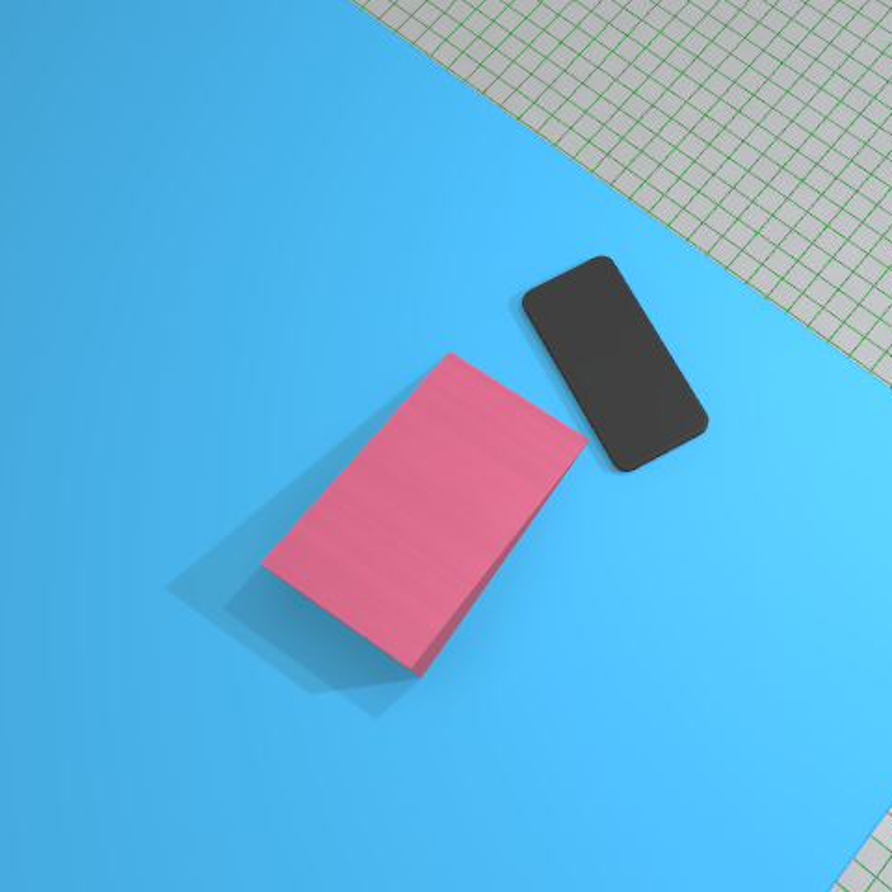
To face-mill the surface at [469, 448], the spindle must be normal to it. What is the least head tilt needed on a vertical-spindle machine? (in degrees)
about 13°
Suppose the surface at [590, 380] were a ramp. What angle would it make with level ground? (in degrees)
about 0°
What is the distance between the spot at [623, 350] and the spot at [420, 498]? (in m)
about 0.17m
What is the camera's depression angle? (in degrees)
about 71°
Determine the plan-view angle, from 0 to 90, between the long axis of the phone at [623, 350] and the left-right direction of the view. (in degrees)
about 63°
